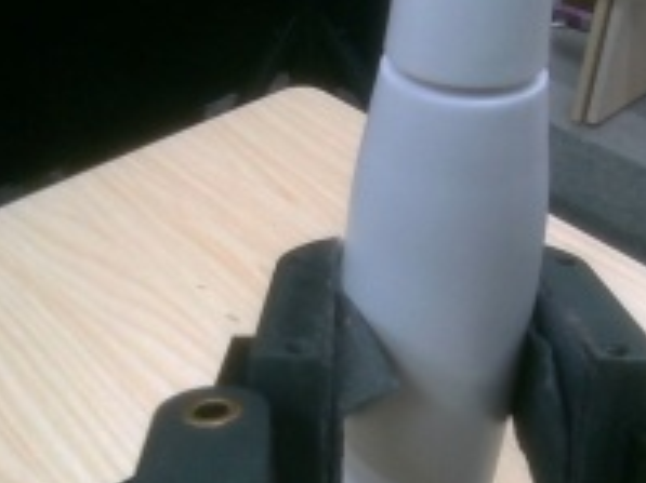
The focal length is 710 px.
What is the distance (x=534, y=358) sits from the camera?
0.09m

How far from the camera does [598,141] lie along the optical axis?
1.73 m

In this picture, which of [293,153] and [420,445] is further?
[293,153]

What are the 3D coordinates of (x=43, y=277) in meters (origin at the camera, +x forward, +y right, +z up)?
(0.423, -0.163, -0.021)

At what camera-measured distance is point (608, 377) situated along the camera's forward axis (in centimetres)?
7.1

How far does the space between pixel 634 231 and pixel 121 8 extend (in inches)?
43.81

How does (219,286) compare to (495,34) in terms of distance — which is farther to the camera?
(219,286)

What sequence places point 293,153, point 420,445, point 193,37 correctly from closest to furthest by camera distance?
point 420,445, point 293,153, point 193,37

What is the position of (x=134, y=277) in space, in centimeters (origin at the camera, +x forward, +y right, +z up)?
(41.9, -11.0, -2.1)

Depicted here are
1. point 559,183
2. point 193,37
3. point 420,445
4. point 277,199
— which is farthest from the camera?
point 559,183

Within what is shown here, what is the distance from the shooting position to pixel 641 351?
0.239 feet

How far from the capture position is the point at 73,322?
0.39 m

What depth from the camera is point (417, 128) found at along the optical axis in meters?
0.08

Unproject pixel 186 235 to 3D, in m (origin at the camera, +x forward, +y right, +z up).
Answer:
(0.447, -0.085, 0.004)

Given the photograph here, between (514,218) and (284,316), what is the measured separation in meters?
0.03

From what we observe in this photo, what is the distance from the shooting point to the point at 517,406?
93 millimetres

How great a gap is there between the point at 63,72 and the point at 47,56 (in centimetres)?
3.0

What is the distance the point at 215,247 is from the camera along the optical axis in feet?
1.43

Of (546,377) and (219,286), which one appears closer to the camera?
(546,377)

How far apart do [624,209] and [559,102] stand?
460 millimetres

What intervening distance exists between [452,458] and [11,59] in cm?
86.5

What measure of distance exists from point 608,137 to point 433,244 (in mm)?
1826

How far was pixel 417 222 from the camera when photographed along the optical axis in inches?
3.13
